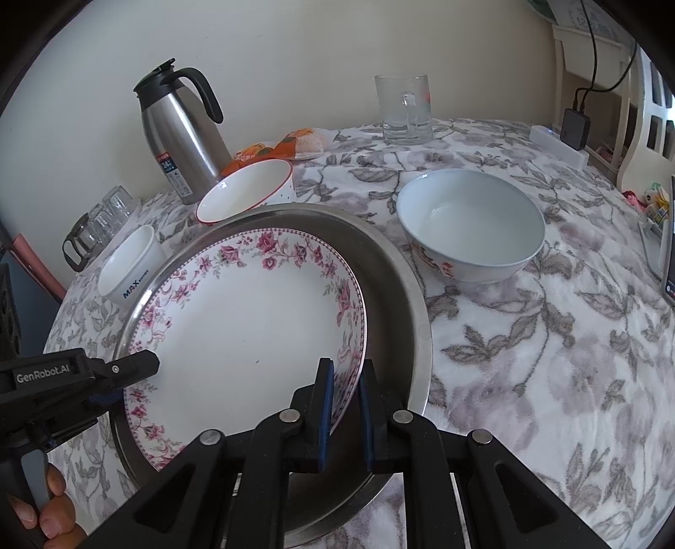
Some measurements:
Which sits in front relative to the camera, the rose-patterned plate at (244, 325) or the strawberry bowl at (248, 189)?
the rose-patterned plate
Which sits in front relative to the camera, the large white bowl at (472, 227) or the round steel tray at (404, 286)?
the round steel tray
Which sits in front relative to the camera, the steel thermos at (181, 130) or the spot at (310, 250)?
the spot at (310, 250)
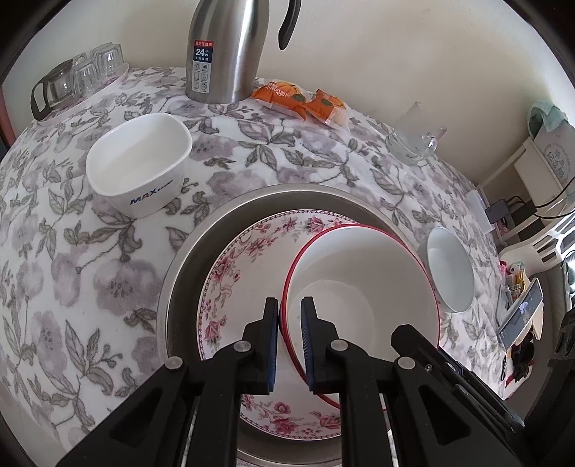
Which sits in front relative to the camera, the spot at (406, 124) or the metal basin at (179, 258)?
the metal basin at (179, 258)
Which sits in front relative to the camera, the floral plate at (229, 273) or the spot at (268, 112)?
the floral plate at (229, 273)
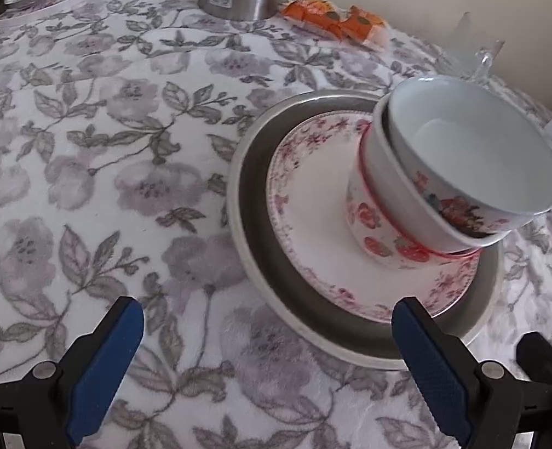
Which sits in front relative to the camera, the spot at (22, 316) or the spot at (431, 373)?
the spot at (431, 373)
